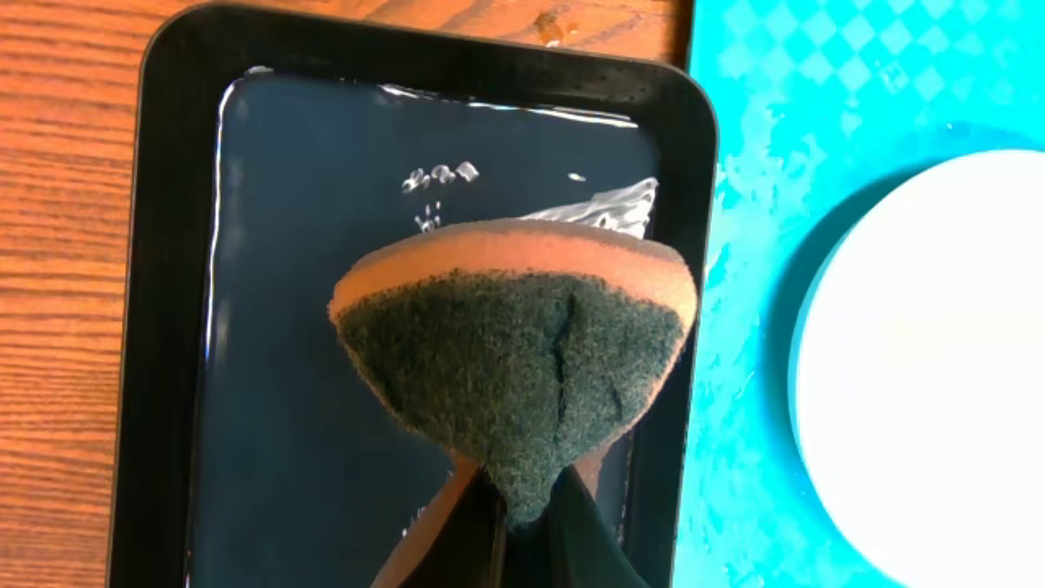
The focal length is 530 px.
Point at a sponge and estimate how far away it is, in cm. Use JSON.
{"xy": [513, 320], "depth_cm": 6.8}
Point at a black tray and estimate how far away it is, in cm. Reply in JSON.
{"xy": [219, 40], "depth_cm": 17.3}
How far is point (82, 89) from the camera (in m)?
0.20
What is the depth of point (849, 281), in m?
0.22
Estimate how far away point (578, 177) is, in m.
0.21
